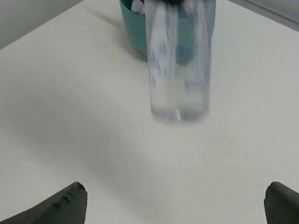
How far left/right must the TCP travel to sit in line with the teal cup at (132,21)? -> left: 6.4cm
how far in front of the tool tip is the teal cup at (132,21), along the approach -> 37.1cm
What's the straight-line gap from fingertip to the bottle at (178,62)? -> 6.0cm
